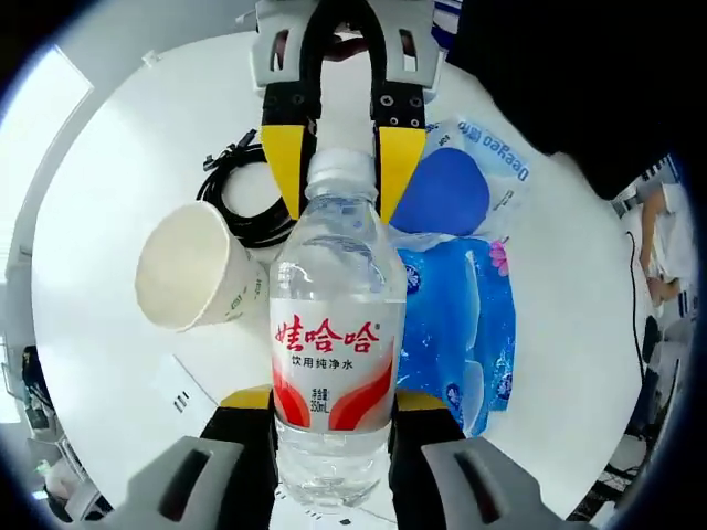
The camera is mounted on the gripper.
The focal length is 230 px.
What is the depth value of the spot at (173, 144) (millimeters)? The distance from the camera to the spot at (173, 144) is 201 millimeters.
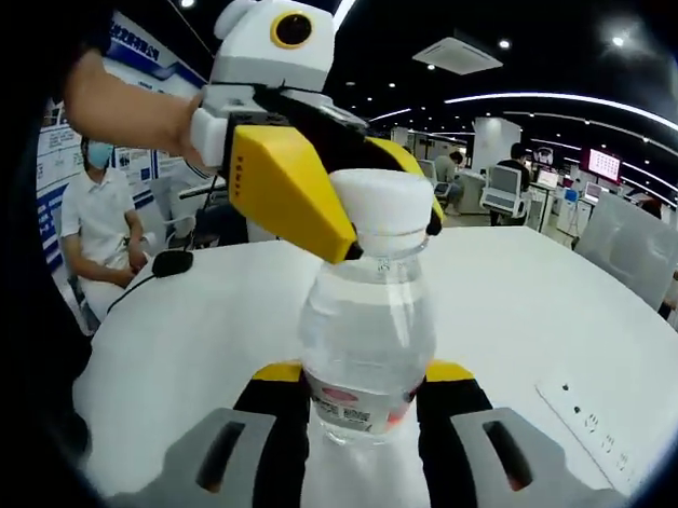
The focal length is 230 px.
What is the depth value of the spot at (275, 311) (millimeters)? The distance from the camera to the spot at (275, 311) is 283 millimeters.
